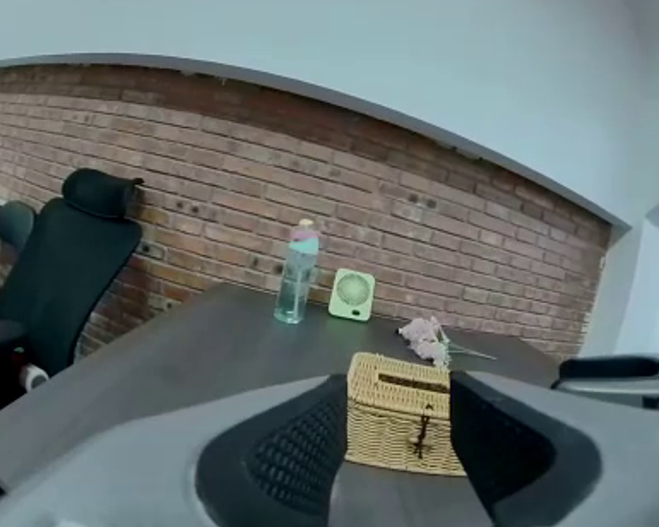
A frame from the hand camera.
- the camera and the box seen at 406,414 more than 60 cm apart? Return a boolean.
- false
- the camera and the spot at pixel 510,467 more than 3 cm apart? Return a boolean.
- true
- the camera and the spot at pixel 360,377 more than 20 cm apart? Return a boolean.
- true
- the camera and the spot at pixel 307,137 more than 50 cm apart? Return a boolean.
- true
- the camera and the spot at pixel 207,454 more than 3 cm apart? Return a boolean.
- true
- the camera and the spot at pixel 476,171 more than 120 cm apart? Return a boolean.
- false
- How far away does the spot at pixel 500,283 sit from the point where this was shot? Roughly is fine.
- 90 cm
